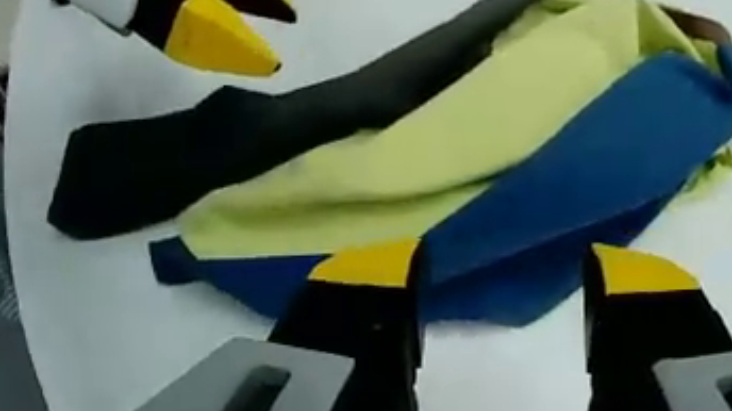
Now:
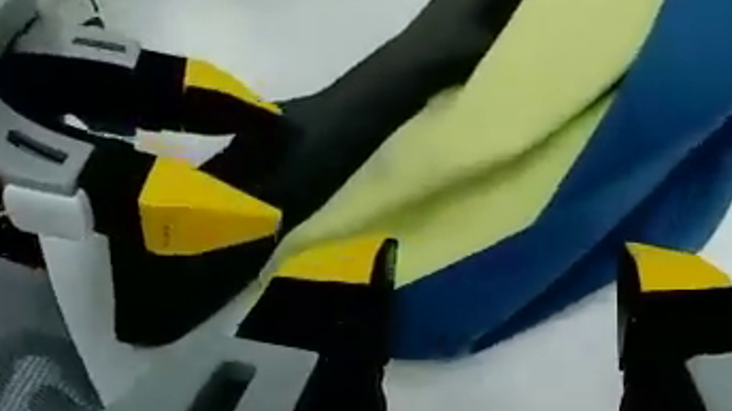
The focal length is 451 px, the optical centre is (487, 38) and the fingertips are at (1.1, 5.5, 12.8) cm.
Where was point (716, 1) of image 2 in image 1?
[621, 128]
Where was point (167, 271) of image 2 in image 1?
[111, 178]
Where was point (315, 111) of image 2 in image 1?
[266, 108]
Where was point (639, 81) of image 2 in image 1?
[523, 176]
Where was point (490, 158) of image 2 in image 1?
[384, 192]
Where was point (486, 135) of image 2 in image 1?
[383, 173]
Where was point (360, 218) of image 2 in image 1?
[272, 200]
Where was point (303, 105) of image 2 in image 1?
[259, 99]
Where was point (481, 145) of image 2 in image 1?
[379, 181]
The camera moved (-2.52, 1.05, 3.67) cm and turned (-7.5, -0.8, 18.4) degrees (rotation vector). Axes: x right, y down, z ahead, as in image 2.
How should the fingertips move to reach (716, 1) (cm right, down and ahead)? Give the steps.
In image 1: (621, 128)
Lens distortion: too large to triangulate
Estimated depth ≈ 18.6 cm
Right of the camera ≈ 10.4 cm
Down from the camera ≈ -1.7 cm
From the fingertips = (right, down, depth) − fingertips = (10.4, -1.7, 18.6) − (1.1, 5.5, 12.8) = (9.3, -7.2, 5.8) cm
Is that point where the fingertips would close? no
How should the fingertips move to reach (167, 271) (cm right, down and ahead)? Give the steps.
In image 1: (111, 178)
Lens distortion: too large to triangulate
Estimated depth ≈ 13.6 cm
Right of the camera ≈ -13.6 cm
Down from the camera ≈ 9.9 cm
From the fingertips = (right, down, depth) − fingertips = (-13.6, 9.9, 13.6) − (1.1, 5.5, 12.8) = (-14.7, 4.4, 0.8) cm
Is that point where the fingertips would close? no
